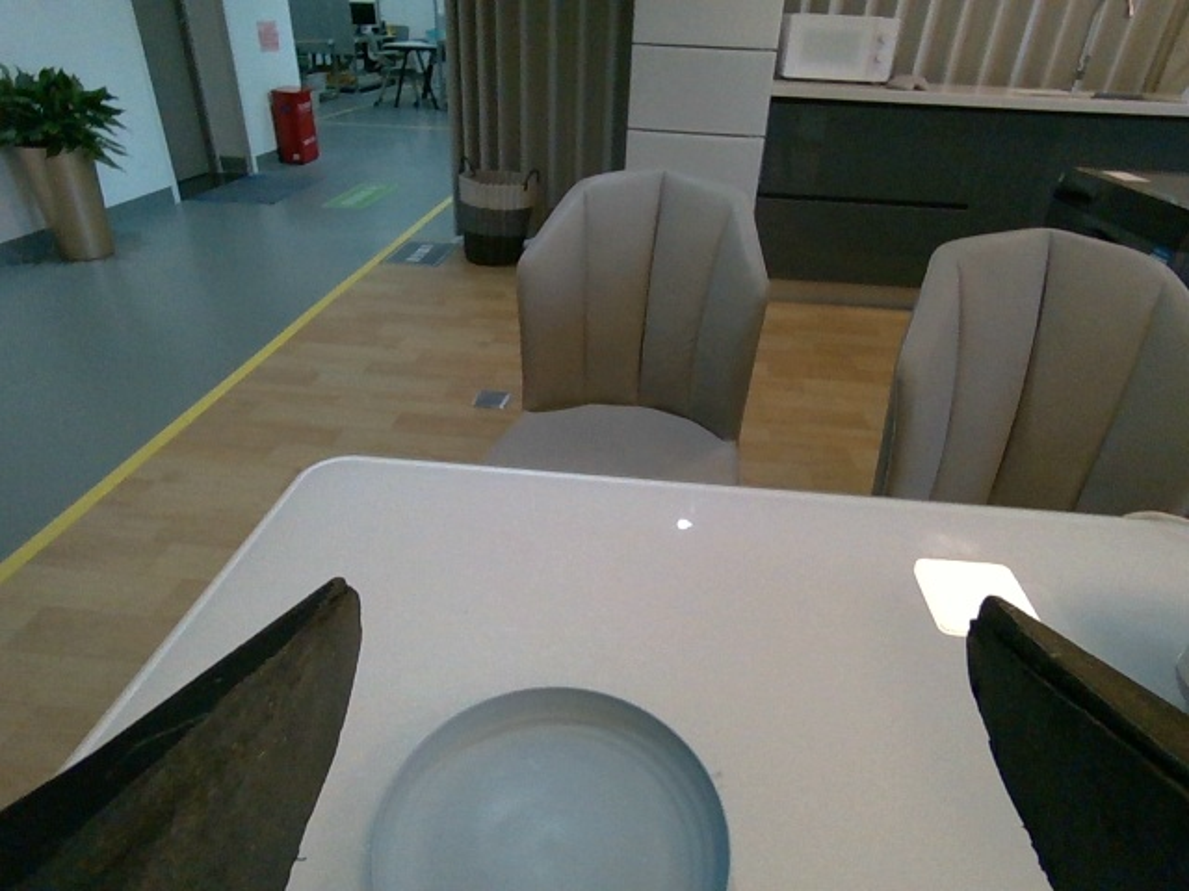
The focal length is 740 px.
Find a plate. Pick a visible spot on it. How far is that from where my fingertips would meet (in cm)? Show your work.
Where the fingertips would meet: pixel (658, 612), depth ≈ 10.2 cm
Plate: pixel (550, 787), depth ≈ 45.8 cm
Ahead = object depth − fingertip depth = 45.8 − 10.2 = 35.6 cm
Right of the fingertips ≈ -3.5 cm
Down from the fingertips ≈ 18.5 cm
Straight-line distance = √(ahead² + right² + down²) = √(35.6² + (-3.5)² + 18.5²) = 40.3 cm
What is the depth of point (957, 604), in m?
0.64
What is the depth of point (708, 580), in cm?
65.2
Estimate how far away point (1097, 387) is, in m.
1.05
